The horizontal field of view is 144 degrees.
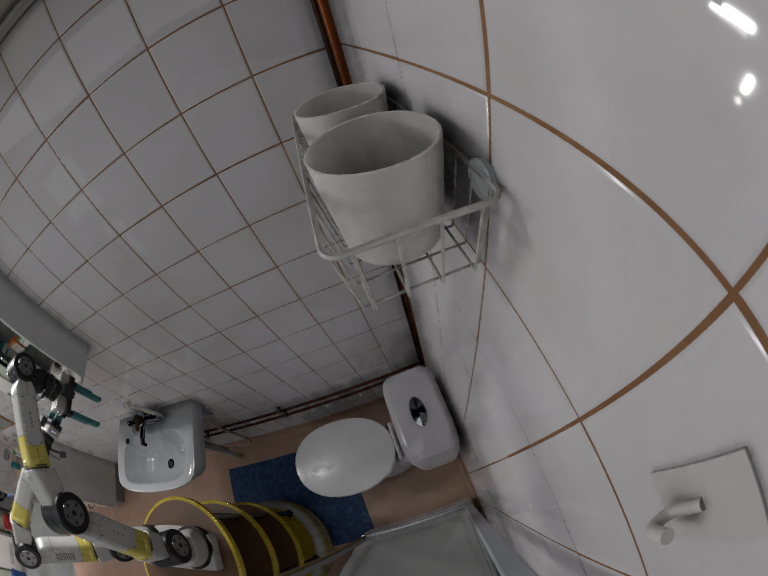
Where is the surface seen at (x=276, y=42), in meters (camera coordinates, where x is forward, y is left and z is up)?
(0.389, 0.188, 0.429)

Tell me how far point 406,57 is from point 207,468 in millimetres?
2491

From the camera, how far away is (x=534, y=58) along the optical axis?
9.3 centimetres

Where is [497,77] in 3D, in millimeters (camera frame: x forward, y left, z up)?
(125, -59, 110)

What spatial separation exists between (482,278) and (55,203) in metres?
0.88

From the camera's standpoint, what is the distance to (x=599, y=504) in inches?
5.90

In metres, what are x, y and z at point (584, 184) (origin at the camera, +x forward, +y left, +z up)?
(0.105, -0.085, 0.044)

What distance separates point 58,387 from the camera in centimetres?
41.5

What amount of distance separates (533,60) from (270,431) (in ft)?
6.79

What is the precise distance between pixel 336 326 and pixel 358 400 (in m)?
0.80

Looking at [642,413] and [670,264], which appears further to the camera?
[642,413]

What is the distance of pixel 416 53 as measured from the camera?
7.68 inches

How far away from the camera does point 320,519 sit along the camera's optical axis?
1414 millimetres

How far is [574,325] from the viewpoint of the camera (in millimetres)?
151

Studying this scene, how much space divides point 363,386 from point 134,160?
55.41 inches

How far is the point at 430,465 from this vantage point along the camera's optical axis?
989 millimetres

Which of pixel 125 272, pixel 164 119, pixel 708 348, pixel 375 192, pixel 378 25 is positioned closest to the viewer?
pixel 708 348

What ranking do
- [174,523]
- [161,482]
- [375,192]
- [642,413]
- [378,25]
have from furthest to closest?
1. [161,482]
2. [174,523]
3. [378,25]
4. [375,192]
5. [642,413]

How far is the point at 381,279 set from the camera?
0.95m

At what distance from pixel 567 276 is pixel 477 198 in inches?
4.07

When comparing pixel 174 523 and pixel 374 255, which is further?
pixel 174 523

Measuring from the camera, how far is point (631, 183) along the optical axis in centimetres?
8.0
